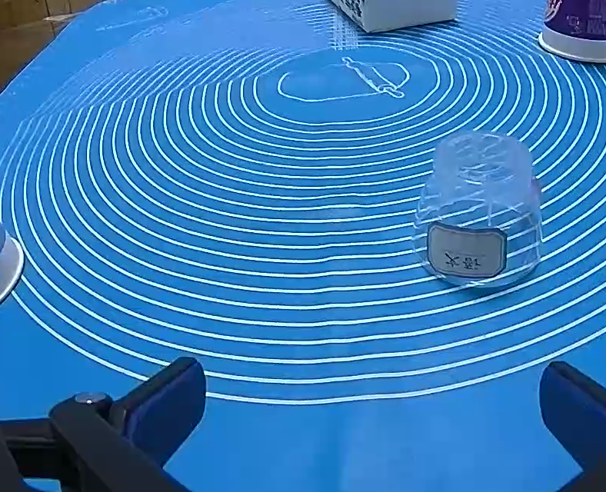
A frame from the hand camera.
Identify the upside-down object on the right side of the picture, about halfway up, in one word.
Cup
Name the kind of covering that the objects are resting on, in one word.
Mat
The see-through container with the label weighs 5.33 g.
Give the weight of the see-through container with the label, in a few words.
5.33 g
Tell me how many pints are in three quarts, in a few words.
Six pints
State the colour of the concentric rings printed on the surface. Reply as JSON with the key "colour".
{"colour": "white"}
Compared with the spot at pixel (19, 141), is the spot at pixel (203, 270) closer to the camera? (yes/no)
yes
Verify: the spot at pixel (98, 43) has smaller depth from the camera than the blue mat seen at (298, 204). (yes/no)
no
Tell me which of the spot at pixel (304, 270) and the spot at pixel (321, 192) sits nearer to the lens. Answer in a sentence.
Out of the spot at pixel (304, 270) and the spot at pixel (321, 192), closest to the camera is the spot at pixel (304, 270).
